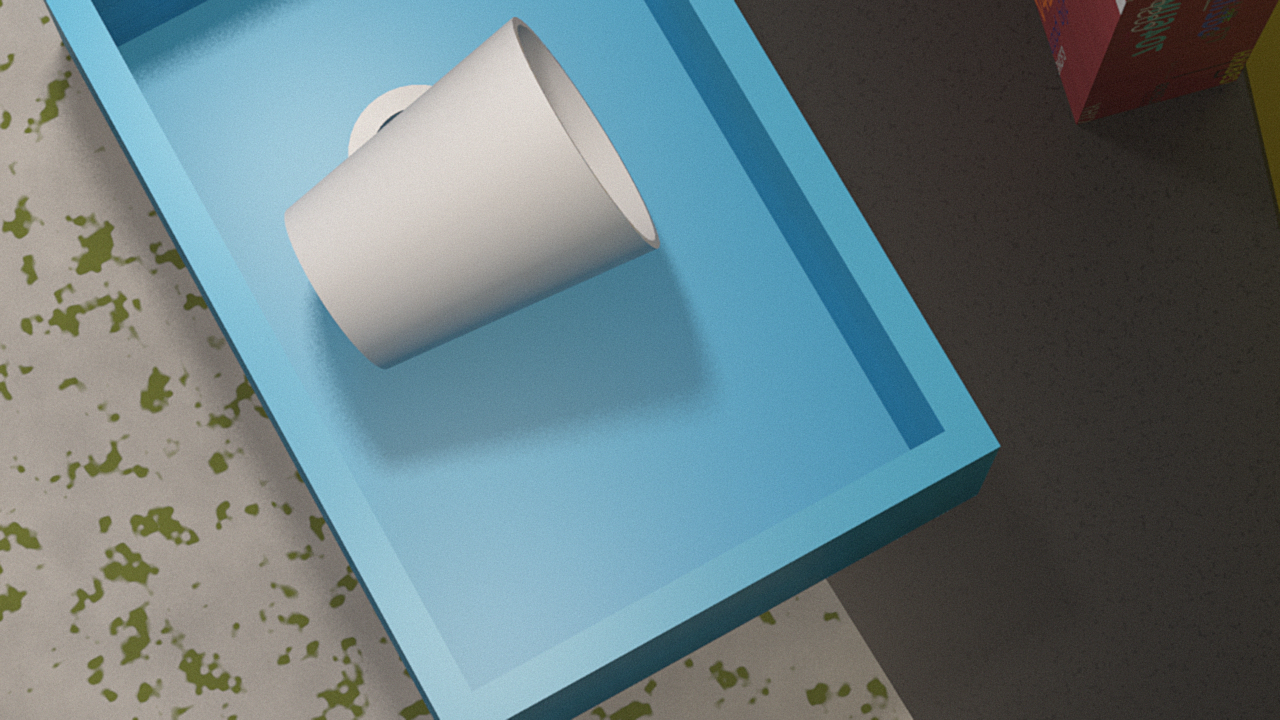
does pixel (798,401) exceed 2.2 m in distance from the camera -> no
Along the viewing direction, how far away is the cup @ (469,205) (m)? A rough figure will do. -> 1.13 m
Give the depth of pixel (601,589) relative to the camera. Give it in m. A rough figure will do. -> 1.19 m
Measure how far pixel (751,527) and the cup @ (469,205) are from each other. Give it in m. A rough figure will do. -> 0.16 m
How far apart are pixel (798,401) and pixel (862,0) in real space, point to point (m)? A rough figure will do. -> 0.15 m
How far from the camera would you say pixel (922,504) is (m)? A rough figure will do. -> 1.16 m
